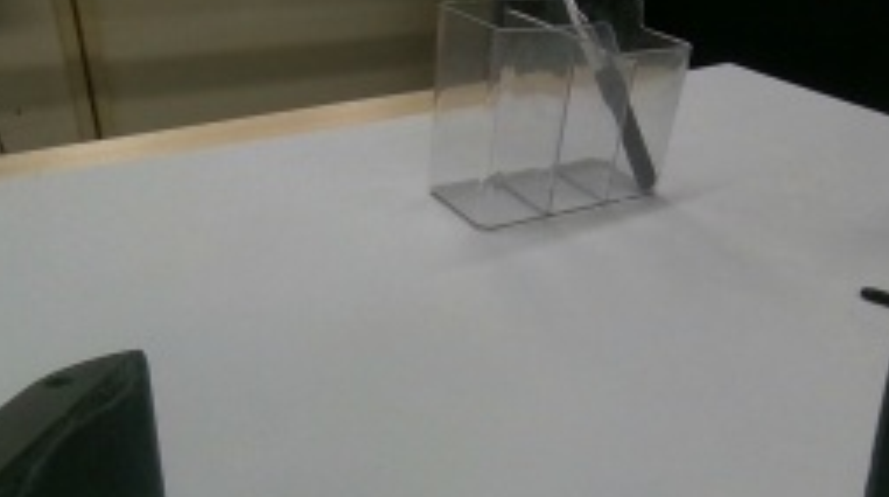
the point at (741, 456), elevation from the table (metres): 0.000
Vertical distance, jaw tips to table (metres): 0.108
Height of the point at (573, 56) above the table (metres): 0.086
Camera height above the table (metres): 0.178
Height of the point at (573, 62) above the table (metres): 0.083
